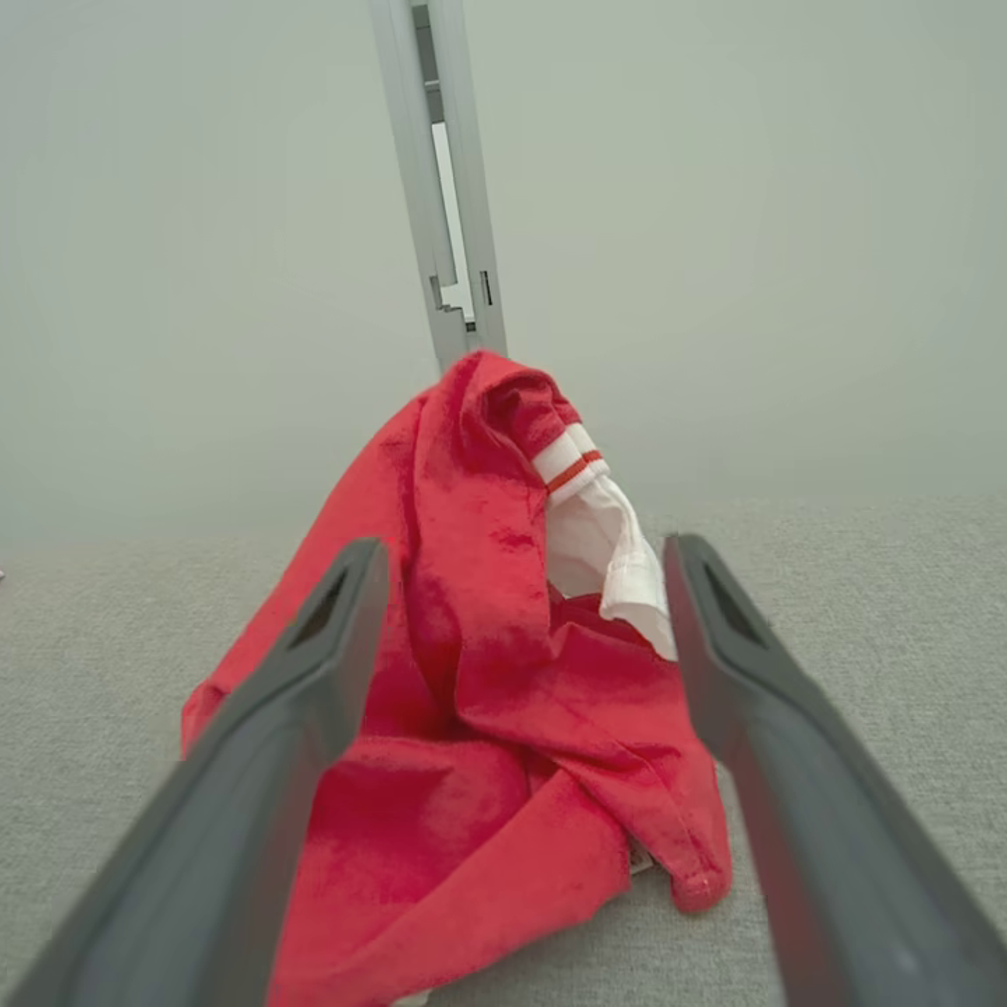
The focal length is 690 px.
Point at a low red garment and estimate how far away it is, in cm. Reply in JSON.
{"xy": [527, 760], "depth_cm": 23.4}
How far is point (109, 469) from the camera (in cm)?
88.3
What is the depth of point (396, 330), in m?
0.748
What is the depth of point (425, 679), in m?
0.222
